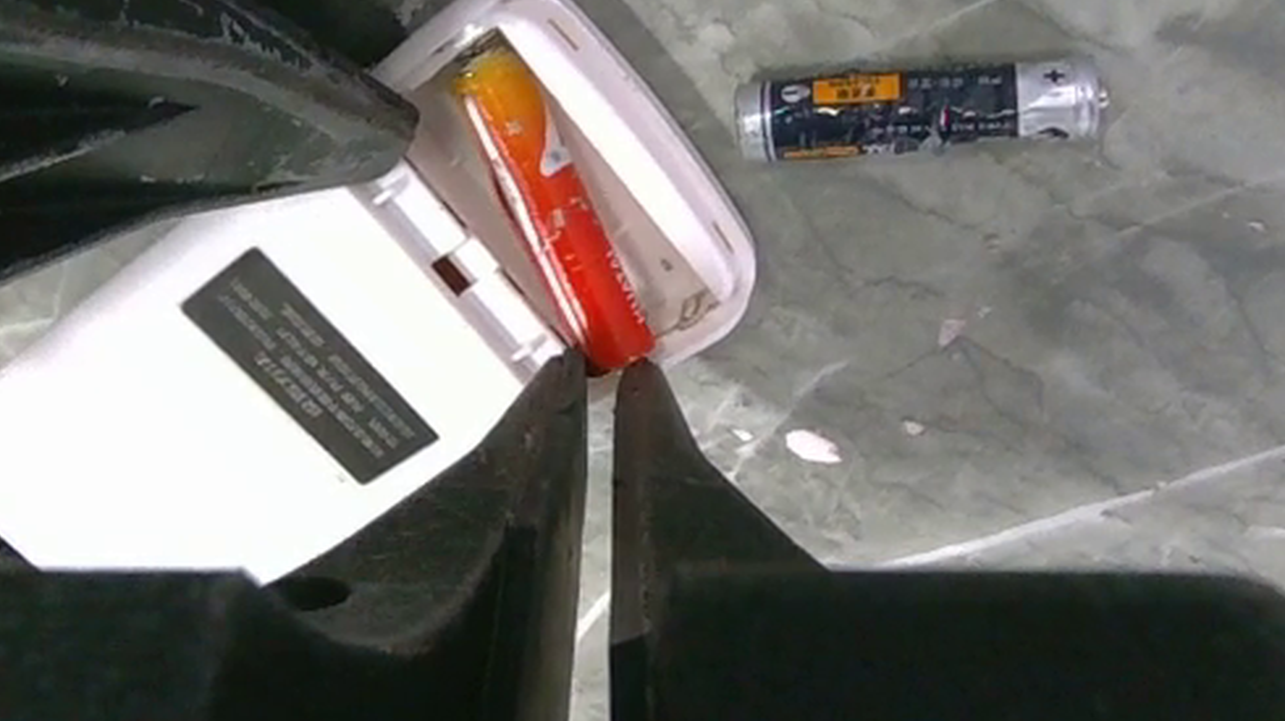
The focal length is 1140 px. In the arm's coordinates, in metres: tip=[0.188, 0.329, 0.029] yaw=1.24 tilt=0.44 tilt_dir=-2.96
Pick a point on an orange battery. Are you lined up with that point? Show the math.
Orange battery: at (504, 103)
Going straight down, the gripper lands at: (634, 308)
Gap right in the picture ≈ -0.014 m
Gap up in the picture ≈ 0.034 m
Picture right, in the arm's axes = (cos(yaw), sin(yaw)) = (cos(1.24), sin(1.24)) = (0.325, 0.946)
Picture up, in the arm's axes = (-sin(yaw), cos(yaw)) = (-0.946, 0.325)
Move = gap right * picture right + gap up * picture up = -0.014 * (0.325, 0.946) + 0.034 * (-0.946, 0.325) = (-0.037, -0.002) m
New position = tip + move = (0.188, 0.329) + (-0.037, -0.002) = (0.151, 0.327) m
Length of the move = sqrt((-0.037)^2 + (-0.002)^2) = 0.037 m
Lined up (within 0.02 m)? 0.037 >= 0.02, so no
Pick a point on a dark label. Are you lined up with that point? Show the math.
Dark label: at (258, 318)
Going straight down, the gripper lands at: (634, 308)
Gap right in the picture ≈ -0.049 m
Gap up in the picture ≈ 0.002 m
Picture right, in the arm's axes = (cos(yaw), sin(yaw)) = (cos(1.24), sin(1.24)) = (0.325, 0.946)
Picture up, in the arm's axes = (-sin(yaw), cos(yaw)) = (-0.946, 0.325)
Move = gap right * picture right + gap up * picture up = -0.049 * (0.325, 0.946) + 0.002 * (-0.946, 0.325) = (-0.018, -0.046) m
New position = tip + move = (0.188, 0.329) + (-0.018, -0.046) = (0.170, 0.283) m
Length of the move = sqrt((-0.018)^2 + (-0.046)^2) = 0.049 m
Lined up (within 0.02 m)? 0.049 >= 0.02, so no
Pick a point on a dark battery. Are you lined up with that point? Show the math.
Dark battery: at (929, 108)
Going straight down, the gripper lands at: (634, 308)
Gap right in the picture ≈ 0.038 m
Gap up in the picture ≈ 0.037 m
Picture right, in the arm's axes = (cos(yaw), sin(yaw)) = (cos(1.24), sin(1.24)) = (0.325, 0.946)
Picture up, in the arm's axes = (-sin(yaw), cos(yaw)) = (-0.946, 0.325)
Move = gap right * picture right + gap up * picture up = 0.038 * (0.325, 0.946) + 0.037 * (-0.946, 0.325) = (-0.023, 0.048) m
New position = tip + move = (0.188, 0.329) + (-0.023, 0.048) = (0.165, 0.377) m
Length of the move = sqrt((-0.023)^2 + 0.048^2) = 0.053 m
Lined up (within 0.02 m)? 0.053 >= 0.02, so no
